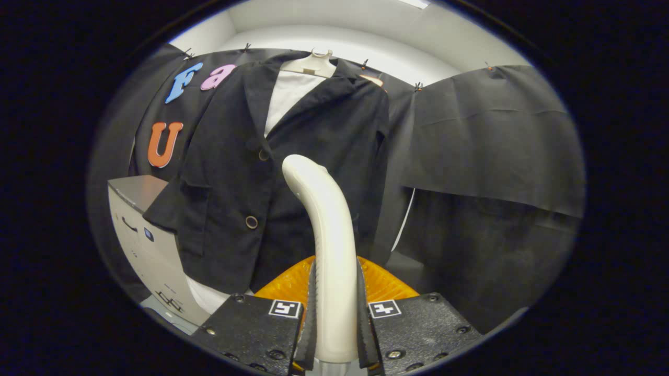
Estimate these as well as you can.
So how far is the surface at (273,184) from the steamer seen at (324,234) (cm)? Approximately 17.6 cm.
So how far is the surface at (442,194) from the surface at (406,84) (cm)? Approximately 77.5 cm.
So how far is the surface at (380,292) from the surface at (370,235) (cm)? Approximately 33.7 cm.
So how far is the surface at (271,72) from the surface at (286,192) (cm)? Approximately 29.8 cm.
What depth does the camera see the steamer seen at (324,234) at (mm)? I'd say 111 mm.
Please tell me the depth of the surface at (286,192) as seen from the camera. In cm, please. It's 26.1 cm away.
